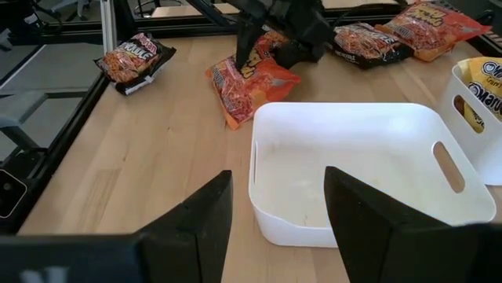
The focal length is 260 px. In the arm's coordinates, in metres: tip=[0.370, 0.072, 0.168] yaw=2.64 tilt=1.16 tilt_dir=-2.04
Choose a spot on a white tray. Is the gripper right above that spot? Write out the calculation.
White tray: pixel (373, 138)
Going straight down, the gripper lands: below the picture
Gap right in the picture ≈ 0.136 m
Gap up in the picture ≈ 0.164 m
Picture right, in the arm's axes = (cos(yaw), sin(yaw)) = (cos(2.64), sin(2.64)) = (-0.877, 0.481)
Picture up, in the arm's axes = (-sin(yaw), cos(yaw)) = (-0.481, -0.877)
Move = gap right × picture right + gap up × picture up = 0.136 × (-0.877, 0.481) + 0.164 × (-0.481, -0.877) = (-0.198, -0.078) m
Goal = tip + move = (0.370, 0.072) + (-0.198, -0.078) = (0.172, -0.006) m
Distance to move = √((-0.198)² + (-0.078)²) = 0.213 m
Lined up (within 0.02 m)? 0.213 ≥ 0.02, so no
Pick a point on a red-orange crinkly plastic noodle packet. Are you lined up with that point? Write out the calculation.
Red-orange crinkly plastic noodle packet: pixel (255, 87)
Going straight down, the gripper lands: below the picture
Gap right in the picture ≈ -0.011 m
Gap up in the picture ≈ 0.262 m
Picture right, in the arm's axes = (cos(yaw), sin(yaw)) = (cos(2.64), sin(2.64)) = (-0.877, 0.481)
Picture up, in the arm's axes = (-sin(yaw), cos(yaw)) = (-0.481, -0.877)
Move = gap right × picture right + gap up × picture up = -0.011 × (-0.877, 0.481) + 0.262 × (-0.481, -0.877) = (-0.116, -0.235) m
Goal = tip + move = (0.370, 0.072) + (-0.116, -0.235) = (0.254, -0.163) m
Distance to move = √((-0.116)² + (-0.235)²) = 0.262 m
Lined up (within 0.02 m)? 0.262 ≥ 0.02, so no
